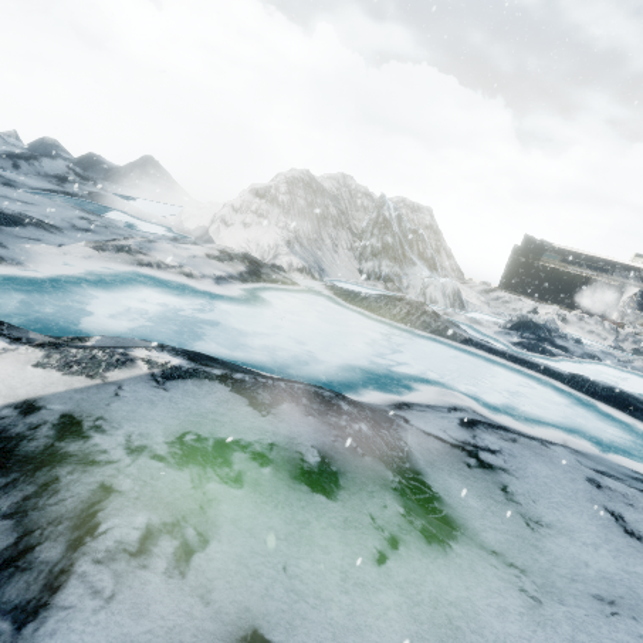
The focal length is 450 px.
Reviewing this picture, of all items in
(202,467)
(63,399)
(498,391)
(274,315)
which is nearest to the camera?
(202,467)

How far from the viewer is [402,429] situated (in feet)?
23.4

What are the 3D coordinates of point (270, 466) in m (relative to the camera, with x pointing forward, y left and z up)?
(4.56, 0.52, -1.49)

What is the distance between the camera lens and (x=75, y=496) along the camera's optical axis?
3.53 m

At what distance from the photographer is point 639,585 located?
477 centimetres

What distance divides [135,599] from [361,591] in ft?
5.64

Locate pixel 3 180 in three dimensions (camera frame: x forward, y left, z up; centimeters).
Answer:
(2602, 1741, 758)

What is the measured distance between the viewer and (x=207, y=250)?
18640mm

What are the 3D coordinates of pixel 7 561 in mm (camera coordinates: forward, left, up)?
(2952, 2095, -1609)

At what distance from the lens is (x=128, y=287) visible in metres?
12.8

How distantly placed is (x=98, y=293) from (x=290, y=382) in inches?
308

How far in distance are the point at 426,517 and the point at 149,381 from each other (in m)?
3.53

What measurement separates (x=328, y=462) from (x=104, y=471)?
225 cm

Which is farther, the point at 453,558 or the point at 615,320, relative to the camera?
the point at 615,320

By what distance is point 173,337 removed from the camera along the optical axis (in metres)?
10.2

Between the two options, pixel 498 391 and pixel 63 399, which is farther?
pixel 498 391

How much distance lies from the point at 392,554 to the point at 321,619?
110cm

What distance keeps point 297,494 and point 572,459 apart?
5698 mm

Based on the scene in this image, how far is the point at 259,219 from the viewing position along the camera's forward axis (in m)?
24.2

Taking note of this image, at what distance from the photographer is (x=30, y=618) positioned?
8.57 feet

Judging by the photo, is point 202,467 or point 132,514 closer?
point 132,514

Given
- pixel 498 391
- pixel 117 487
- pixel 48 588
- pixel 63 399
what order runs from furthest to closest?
1. pixel 498 391
2. pixel 63 399
3. pixel 117 487
4. pixel 48 588

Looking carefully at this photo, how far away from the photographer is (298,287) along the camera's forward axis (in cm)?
1899
